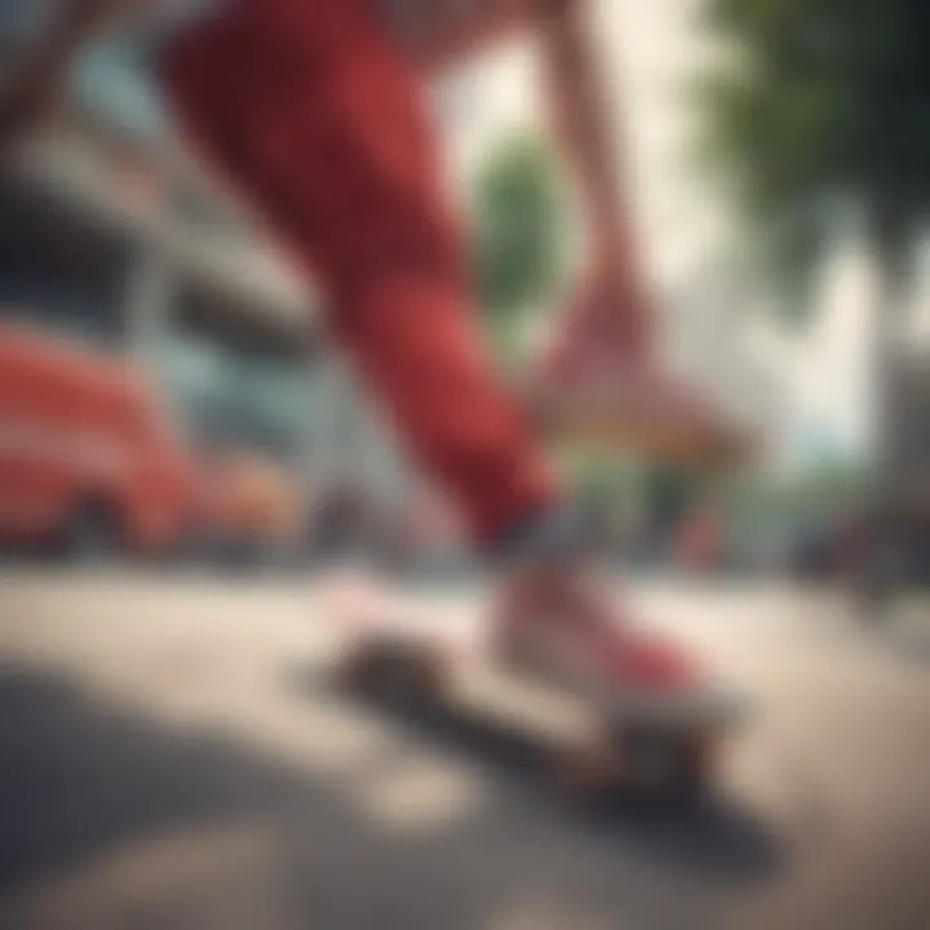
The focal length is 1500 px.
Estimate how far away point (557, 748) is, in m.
1.834
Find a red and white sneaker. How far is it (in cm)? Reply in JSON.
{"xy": [585, 641], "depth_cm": 183.4}
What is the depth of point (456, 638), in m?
1.852
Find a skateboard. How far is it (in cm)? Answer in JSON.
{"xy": [543, 709], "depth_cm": 183.5}
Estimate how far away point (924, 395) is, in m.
1.966
